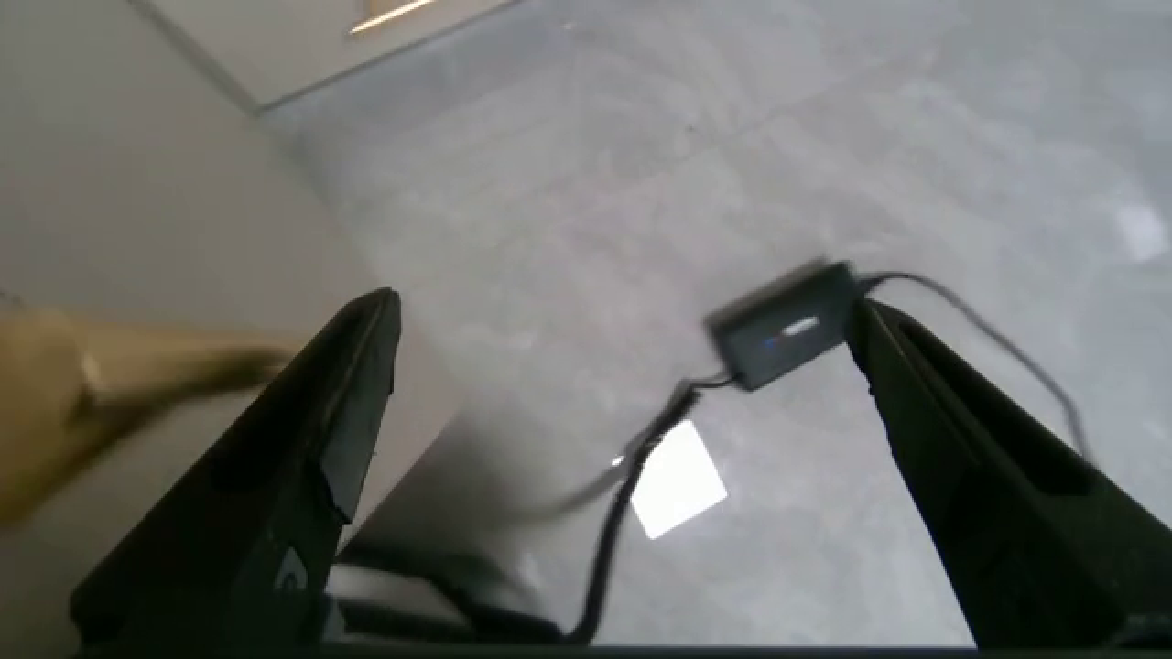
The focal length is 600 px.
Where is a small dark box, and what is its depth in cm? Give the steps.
Pixel: (779, 326)
Edge pixels: (721, 358), (858, 288)
Size in pixels = √((858 - 721)² + (358 - 288)²) = 154 px
True size ≈ 22.7 cm
Depth = focal length × true size / size in pixels = 600 × 22.7 / 154 = 88.4 cm
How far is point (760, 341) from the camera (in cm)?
82.9
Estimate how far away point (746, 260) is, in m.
0.847
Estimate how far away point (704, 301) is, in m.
0.838
